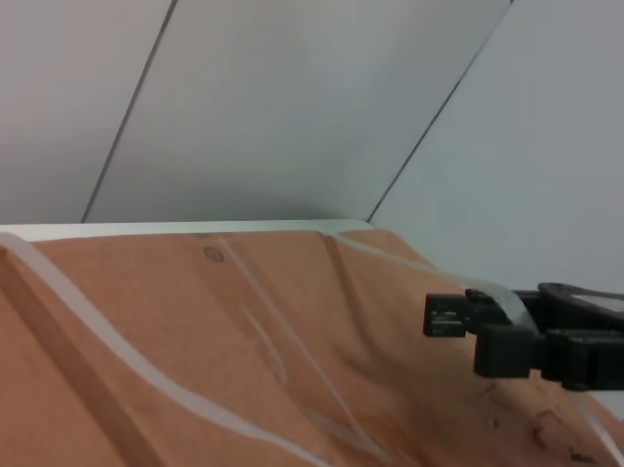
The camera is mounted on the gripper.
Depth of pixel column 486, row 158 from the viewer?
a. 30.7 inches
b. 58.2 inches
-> a
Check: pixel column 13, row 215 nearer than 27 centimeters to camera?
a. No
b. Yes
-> a
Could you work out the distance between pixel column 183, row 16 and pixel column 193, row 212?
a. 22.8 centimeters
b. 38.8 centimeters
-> a
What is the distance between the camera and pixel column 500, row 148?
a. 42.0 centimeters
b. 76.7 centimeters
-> b
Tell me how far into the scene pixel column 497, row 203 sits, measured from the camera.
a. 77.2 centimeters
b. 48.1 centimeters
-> a
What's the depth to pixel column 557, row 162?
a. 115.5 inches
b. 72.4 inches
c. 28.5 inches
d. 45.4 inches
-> c
